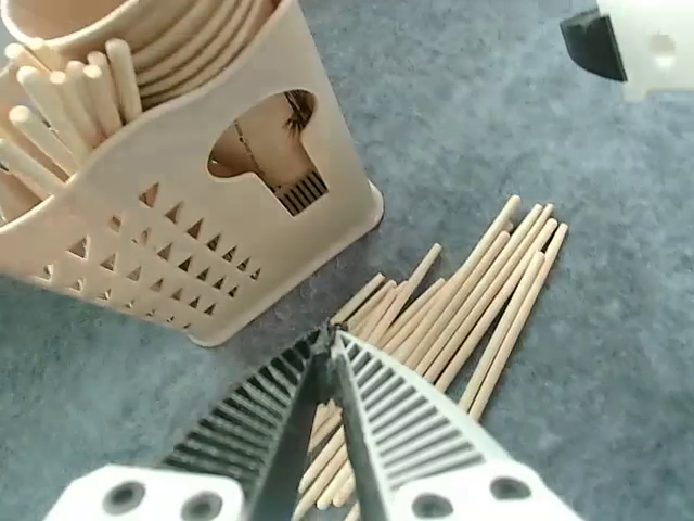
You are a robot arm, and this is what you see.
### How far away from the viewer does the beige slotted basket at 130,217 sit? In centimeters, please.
17.9 centimeters

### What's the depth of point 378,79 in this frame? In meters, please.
0.331 meters

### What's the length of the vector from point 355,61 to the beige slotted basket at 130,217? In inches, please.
8.7 inches

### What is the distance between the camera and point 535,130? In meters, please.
0.286 meters

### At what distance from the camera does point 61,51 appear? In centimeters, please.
13.1 centimeters

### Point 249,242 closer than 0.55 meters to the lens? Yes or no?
yes

